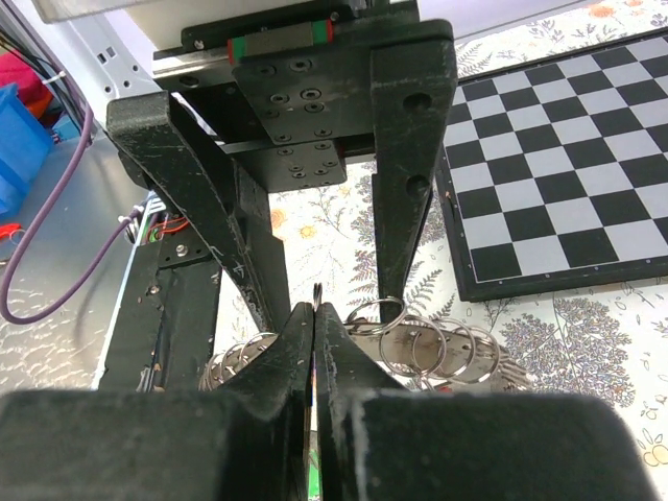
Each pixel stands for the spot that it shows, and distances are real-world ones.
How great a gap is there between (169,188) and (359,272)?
307mm

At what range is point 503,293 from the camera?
14.47 inches

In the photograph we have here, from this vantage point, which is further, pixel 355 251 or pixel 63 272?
pixel 63 272

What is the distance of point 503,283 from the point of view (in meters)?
0.37

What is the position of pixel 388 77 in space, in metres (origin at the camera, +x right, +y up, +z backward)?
(0.014, 0.045, -0.118)

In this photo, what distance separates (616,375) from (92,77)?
49.5cm

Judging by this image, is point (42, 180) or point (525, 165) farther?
point (42, 180)

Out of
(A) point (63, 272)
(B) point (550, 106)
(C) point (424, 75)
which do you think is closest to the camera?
(C) point (424, 75)

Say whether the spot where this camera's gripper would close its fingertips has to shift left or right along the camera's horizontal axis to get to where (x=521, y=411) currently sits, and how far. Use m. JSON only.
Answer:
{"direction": "right", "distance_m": 0.020}

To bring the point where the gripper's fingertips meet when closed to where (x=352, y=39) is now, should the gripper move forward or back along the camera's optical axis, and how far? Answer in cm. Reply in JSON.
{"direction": "back", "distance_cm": 2.9}

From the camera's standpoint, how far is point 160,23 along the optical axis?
0.12 m

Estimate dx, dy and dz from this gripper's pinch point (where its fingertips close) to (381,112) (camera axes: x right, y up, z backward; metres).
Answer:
(0.019, 0.058, 0.023)

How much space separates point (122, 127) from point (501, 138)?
16.84 inches

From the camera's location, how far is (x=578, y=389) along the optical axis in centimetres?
32.2

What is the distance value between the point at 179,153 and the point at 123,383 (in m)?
0.37

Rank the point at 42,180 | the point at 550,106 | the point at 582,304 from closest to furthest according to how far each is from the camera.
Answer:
the point at 582,304
the point at 550,106
the point at 42,180

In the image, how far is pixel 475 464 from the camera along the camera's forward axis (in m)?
0.03

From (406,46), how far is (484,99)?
1.473 feet

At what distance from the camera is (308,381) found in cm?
8.5

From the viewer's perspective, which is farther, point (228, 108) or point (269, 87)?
point (228, 108)

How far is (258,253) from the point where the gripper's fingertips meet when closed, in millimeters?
40

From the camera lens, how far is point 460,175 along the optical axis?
45.7 centimetres

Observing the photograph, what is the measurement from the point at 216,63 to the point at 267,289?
86mm

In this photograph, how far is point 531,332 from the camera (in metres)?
0.36

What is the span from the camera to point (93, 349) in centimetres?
46.9

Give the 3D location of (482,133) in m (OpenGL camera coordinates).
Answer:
(0.158, 0.125, -0.488)

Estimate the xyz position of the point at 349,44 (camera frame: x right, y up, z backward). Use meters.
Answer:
(0.004, 0.054, -0.119)
